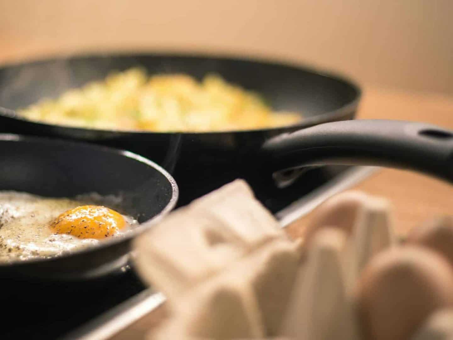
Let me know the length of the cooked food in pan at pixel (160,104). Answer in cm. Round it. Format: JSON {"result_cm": 22}
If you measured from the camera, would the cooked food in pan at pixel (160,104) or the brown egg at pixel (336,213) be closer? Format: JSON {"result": "brown egg"}
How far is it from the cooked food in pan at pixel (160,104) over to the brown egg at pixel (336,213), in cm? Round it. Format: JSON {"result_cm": 33}
